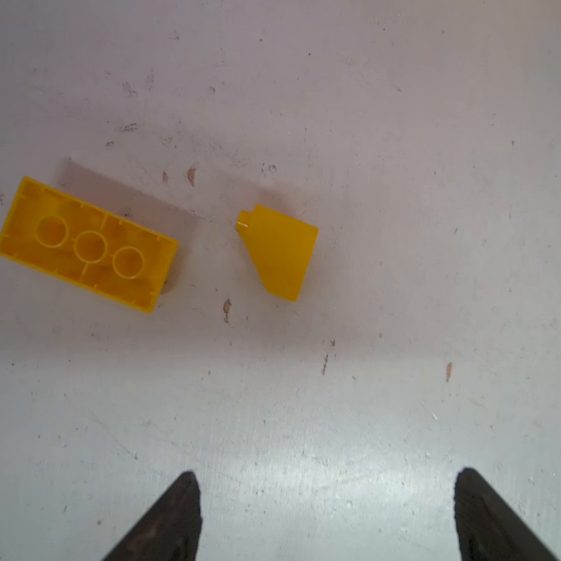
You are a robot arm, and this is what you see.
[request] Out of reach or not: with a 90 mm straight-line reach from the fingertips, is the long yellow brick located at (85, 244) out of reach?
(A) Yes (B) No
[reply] A
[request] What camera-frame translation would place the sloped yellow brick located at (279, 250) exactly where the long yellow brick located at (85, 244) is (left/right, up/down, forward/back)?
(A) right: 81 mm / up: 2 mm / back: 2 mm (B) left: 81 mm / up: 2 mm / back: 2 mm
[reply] B
